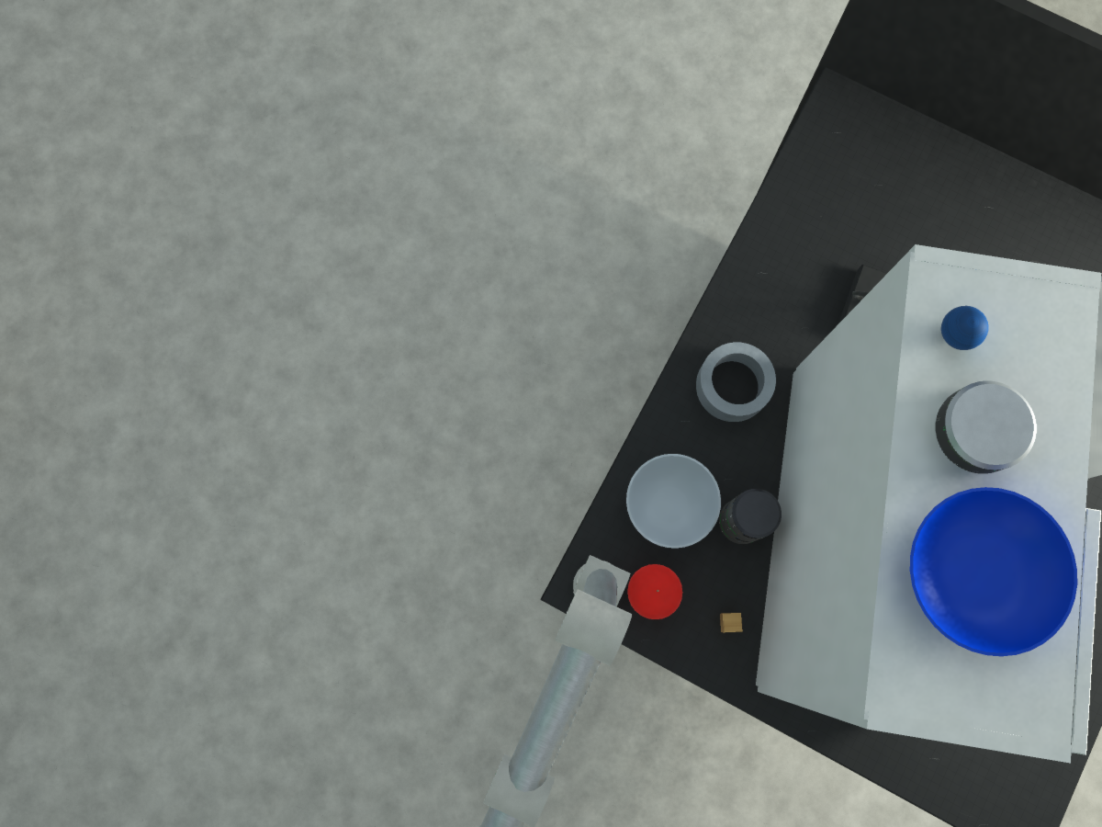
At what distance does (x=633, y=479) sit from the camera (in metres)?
1.47

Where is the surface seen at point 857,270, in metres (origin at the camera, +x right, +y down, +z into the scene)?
(0.463, -0.216, 1.582)

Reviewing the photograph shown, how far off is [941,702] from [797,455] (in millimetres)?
516

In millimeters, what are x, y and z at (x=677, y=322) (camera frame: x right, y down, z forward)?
(299, -215, 2480)

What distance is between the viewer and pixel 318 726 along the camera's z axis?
230.1 centimetres

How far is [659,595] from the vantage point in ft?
4.67

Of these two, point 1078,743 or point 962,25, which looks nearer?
point 1078,743

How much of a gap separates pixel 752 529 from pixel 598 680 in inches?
41.00

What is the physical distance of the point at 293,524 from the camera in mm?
2388

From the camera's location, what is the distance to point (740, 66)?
260.9 centimetres

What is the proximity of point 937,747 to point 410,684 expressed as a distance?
1.22 m

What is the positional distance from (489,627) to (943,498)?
1.49m

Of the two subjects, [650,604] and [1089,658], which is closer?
[1089,658]

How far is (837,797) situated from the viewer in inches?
89.42

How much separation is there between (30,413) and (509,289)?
3.784 ft

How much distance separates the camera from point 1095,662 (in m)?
1.47

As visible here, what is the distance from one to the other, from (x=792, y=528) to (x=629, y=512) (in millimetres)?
223

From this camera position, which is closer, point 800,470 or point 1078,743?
point 1078,743

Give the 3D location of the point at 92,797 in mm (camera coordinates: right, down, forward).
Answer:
(-997, 833, 2273)

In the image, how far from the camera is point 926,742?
1.45 meters

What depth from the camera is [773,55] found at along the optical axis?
2615mm
